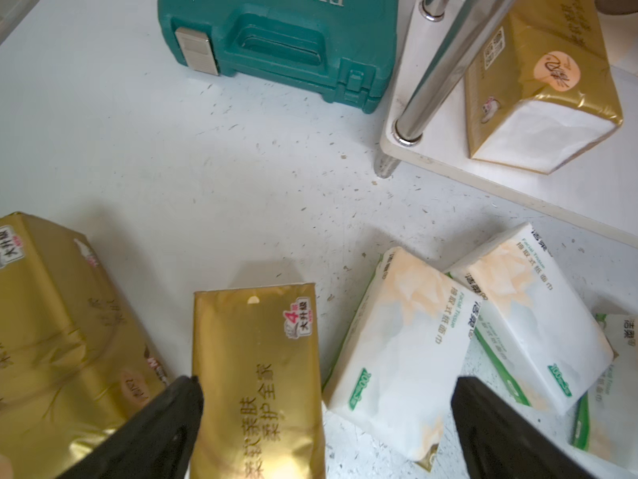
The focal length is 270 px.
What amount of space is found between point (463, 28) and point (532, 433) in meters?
0.191

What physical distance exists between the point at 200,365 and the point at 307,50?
30.1cm

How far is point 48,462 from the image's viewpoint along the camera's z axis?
0.145 metres

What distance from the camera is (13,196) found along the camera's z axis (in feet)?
0.822

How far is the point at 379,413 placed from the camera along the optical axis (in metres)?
0.191

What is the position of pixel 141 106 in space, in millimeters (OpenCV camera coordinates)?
(-188, -132, 289)

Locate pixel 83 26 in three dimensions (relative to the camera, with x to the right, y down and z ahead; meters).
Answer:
(-0.261, -0.222, 0.306)

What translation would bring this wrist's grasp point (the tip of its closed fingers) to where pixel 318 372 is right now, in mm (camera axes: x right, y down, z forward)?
(-4, 34, 86)

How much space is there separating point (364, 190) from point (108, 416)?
26.6 centimetres

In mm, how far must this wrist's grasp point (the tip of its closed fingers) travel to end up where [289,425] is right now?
94

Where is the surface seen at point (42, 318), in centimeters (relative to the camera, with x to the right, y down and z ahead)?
(-16.4, 4.4, 16.4)

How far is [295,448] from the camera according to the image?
164 mm

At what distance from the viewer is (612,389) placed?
0.245 m

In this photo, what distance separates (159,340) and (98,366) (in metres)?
0.069

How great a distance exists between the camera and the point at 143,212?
10.28 inches

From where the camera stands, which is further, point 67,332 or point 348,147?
point 348,147

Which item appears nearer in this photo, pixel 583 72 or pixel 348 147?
pixel 583 72

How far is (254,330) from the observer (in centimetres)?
17.9

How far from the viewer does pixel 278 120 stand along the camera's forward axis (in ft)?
1.006

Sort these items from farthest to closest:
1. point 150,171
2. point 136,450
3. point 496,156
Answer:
1. point 150,171
2. point 496,156
3. point 136,450

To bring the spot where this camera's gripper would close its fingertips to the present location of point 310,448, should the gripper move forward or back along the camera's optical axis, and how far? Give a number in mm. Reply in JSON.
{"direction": "forward", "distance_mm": 70}

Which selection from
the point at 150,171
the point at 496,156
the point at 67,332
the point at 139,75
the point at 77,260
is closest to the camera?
the point at 67,332

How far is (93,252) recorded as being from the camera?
0.236 meters

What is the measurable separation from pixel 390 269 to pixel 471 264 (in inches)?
3.10

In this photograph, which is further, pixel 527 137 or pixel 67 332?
pixel 527 137

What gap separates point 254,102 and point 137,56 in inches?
5.34

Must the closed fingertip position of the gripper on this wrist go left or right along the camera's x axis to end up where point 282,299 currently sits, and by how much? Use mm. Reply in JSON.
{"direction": "left", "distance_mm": 28}
